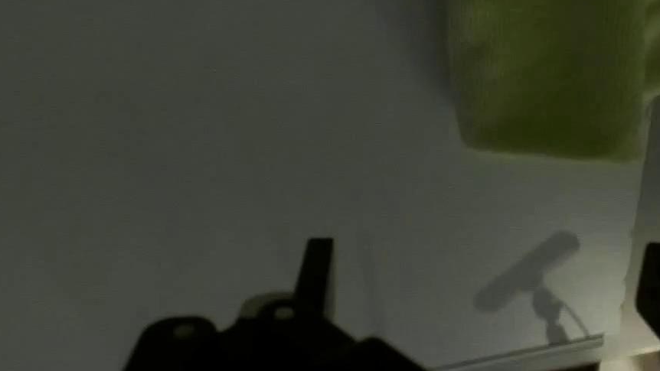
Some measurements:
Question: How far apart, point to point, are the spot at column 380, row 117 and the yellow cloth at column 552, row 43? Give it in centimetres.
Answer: 9.5 centimetres

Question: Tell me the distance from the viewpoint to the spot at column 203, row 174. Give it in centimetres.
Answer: 31.6 centimetres

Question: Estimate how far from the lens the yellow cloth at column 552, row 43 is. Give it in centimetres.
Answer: 27.1 centimetres

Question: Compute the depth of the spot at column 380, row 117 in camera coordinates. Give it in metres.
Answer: 0.301 metres

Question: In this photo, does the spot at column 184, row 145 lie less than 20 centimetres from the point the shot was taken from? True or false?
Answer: false

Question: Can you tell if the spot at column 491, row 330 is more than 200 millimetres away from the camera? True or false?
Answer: true

